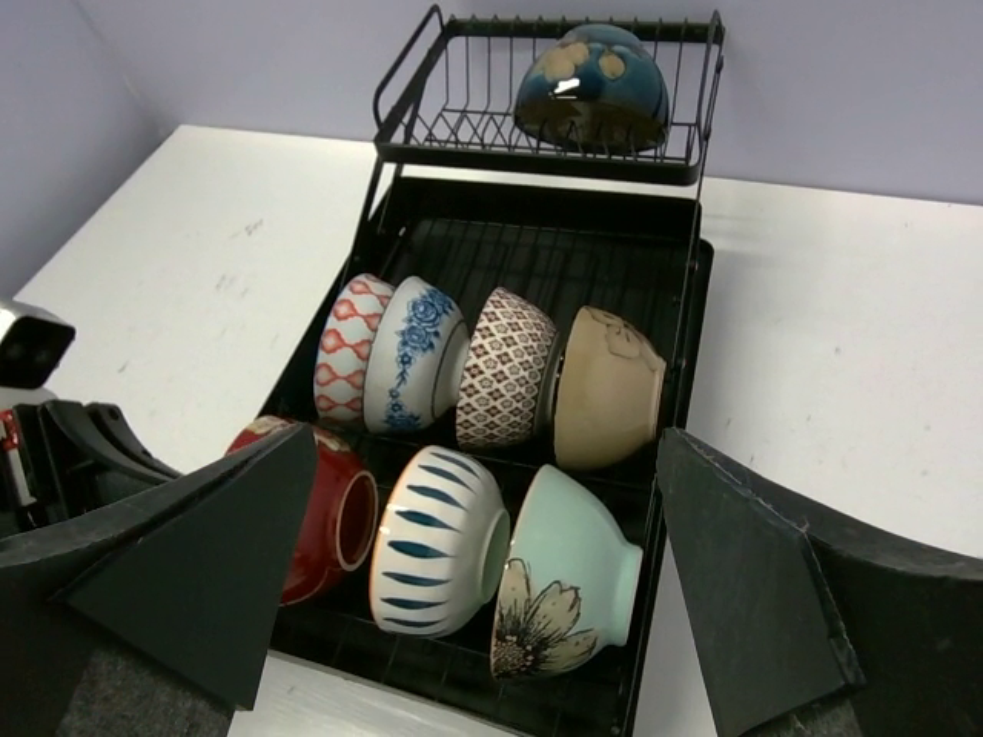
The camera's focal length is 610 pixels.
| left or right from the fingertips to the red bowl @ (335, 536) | left |
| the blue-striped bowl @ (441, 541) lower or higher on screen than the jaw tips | lower |
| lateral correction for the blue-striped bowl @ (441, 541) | left |
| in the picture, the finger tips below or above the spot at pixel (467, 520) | above |
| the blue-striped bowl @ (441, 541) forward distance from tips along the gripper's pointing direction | 4.9 centimetres |
